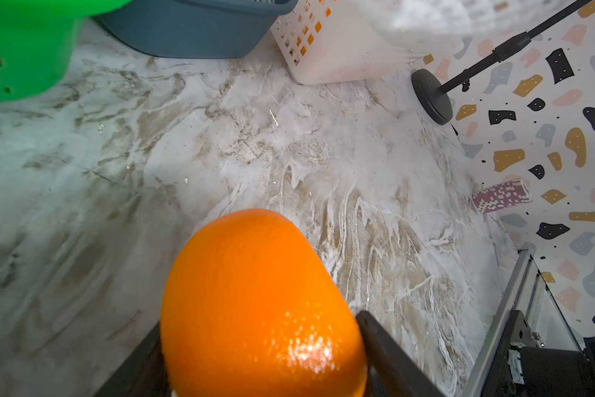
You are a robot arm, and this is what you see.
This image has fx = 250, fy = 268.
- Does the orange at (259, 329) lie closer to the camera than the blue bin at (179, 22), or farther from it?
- closer
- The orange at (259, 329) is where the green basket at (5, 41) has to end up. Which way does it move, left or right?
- right
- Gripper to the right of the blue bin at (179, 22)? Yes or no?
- yes
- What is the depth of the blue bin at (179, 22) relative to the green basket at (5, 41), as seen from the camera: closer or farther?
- farther
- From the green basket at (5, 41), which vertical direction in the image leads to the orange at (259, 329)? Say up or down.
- down
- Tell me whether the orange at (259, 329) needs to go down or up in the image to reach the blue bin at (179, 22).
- up
